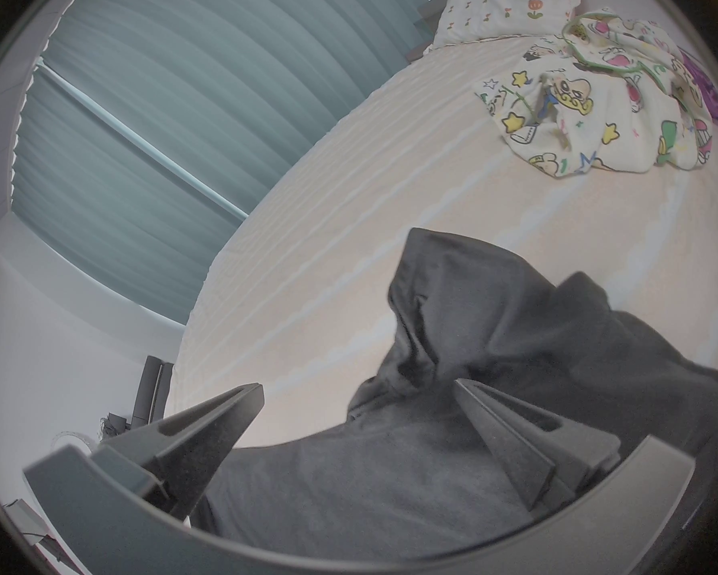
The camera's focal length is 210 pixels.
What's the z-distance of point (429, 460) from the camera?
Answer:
95 millimeters from the camera.
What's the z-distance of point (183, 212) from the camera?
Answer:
1095 millimeters from the camera.
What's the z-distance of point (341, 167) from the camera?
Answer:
411 millimeters from the camera.
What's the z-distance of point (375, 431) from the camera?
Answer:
122 millimeters from the camera.
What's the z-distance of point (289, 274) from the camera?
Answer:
319 millimeters from the camera.
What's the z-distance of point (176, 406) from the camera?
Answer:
458 millimeters from the camera.
